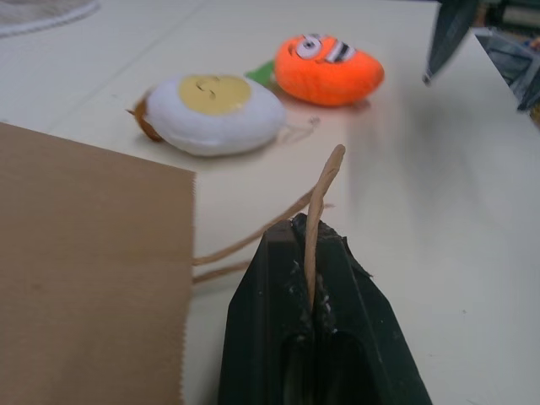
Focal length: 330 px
Between pixel (316,107) and the orange carrot plush at (330,68), the distance is 3.8 centimetres.
The z-distance from the camera to the orange carrot plush at (330,68) is 25.1 centimetres.
As the crow flies, pixel (343,109) to pixel (343,260) is 23.6 centimetres.
Pixel (343,109) is at a depth of 28.2 centimetres.
Pixel (234,175) is at a depth of 22.1 centimetres.
Measured in 3D, the distance from pixel (191,81) to pixel (234,175) is 6.7 centimetres.
